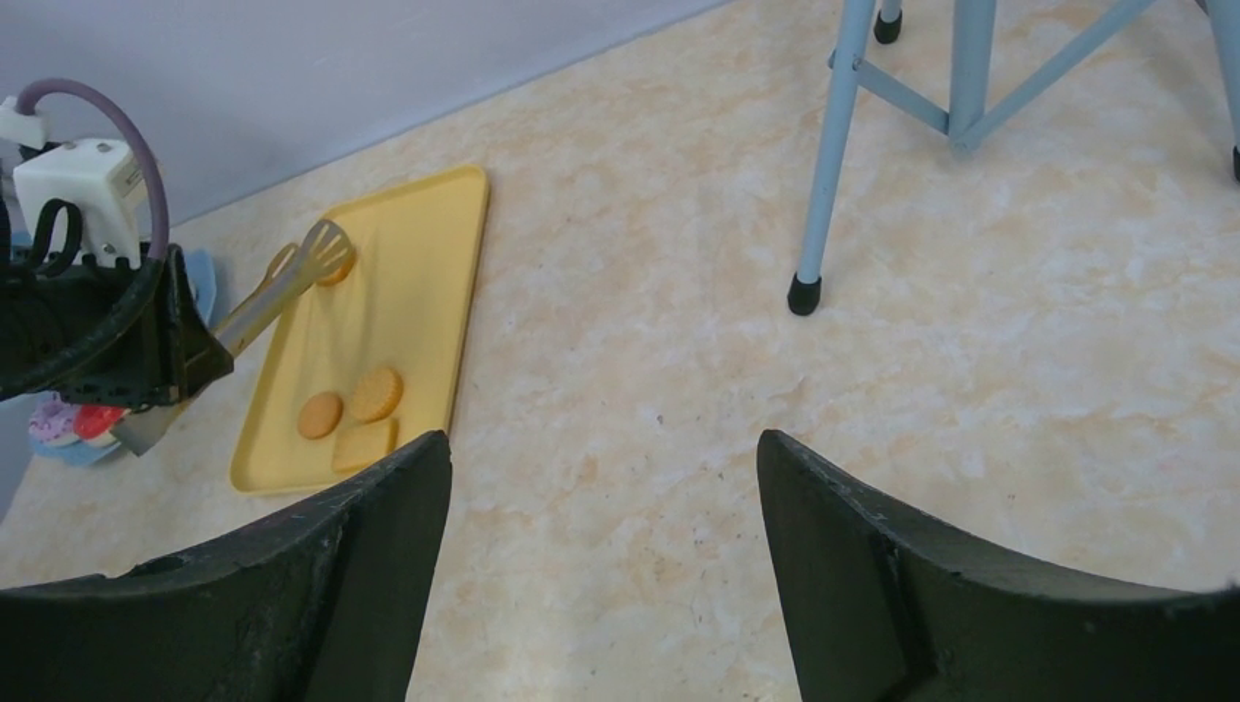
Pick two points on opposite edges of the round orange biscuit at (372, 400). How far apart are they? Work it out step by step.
True size ≈ 4.7 cm
Edge pixels: (360, 420), (393, 370)
Size in pixels = √((393 − 360)² + (420 − 370)²) = 60 px
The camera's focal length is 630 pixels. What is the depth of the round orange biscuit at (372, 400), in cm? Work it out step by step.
Distance from the camera = focal length × true size / size in pixels = 630 × 4.7 / 60 = 49.4 cm
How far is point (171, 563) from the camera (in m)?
0.07
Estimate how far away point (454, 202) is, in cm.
59.5
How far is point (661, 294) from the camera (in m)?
0.46
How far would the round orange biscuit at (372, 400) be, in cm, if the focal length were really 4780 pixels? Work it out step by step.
Distance from the camera = focal length × true size / size in pixels = 4780 × 4.7 / 60 = 374.4 cm
